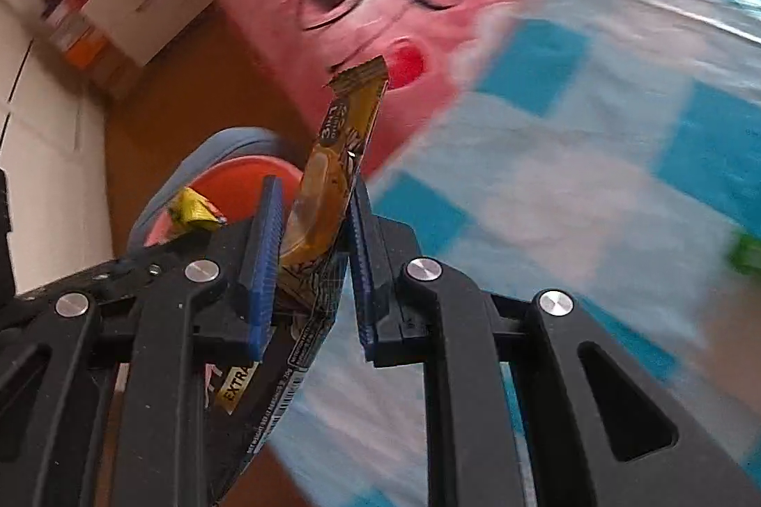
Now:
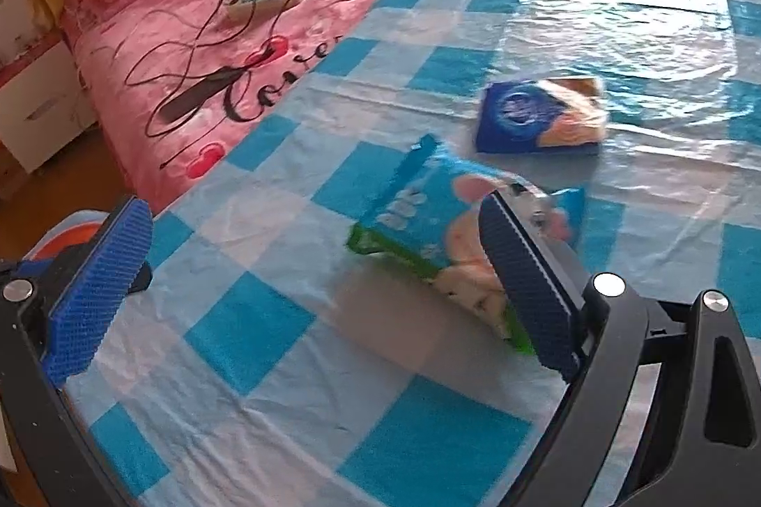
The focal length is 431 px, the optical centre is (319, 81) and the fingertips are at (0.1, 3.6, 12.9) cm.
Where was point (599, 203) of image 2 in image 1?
out of view
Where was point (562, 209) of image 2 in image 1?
out of view
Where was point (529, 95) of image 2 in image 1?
out of view
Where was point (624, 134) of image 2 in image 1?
out of view
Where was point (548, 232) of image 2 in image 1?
out of view
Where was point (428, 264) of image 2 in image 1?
out of view
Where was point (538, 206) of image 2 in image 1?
out of view
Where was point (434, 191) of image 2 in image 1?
out of view
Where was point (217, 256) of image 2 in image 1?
[521, 266]
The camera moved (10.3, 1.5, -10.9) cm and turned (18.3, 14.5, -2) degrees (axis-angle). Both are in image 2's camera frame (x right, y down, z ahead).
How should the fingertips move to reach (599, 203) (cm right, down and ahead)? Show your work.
Match in image 1: out of view, so can't triangulate
Depth ≈ 17.2 cm
Right of the camera ≈ 13.7 cm
Down from the camera ≈ 6.0 cm
From the fingertips = (right, down, depth) - fingertips = (13.7, 6.0, 17.2) - (0.1, 3.6, 12.9) = (13.6, 2.4, 4.3) cm
Between the fingers? no
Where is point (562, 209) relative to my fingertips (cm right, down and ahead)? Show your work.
Match in image 1: out of view, so can't triangulate
Depth ≈ 15.1 cm
Right of the camera ≈ 9.9 cm
Down from the camera ≈ 5.3 cm
From the fingertips = (right, down, depth) - fingertips = (9.9, 5.3, 15.1) - (0.1, 3.6, 12.9) = (9.8, 1.7, 2.2) cm
Between the fingers? no
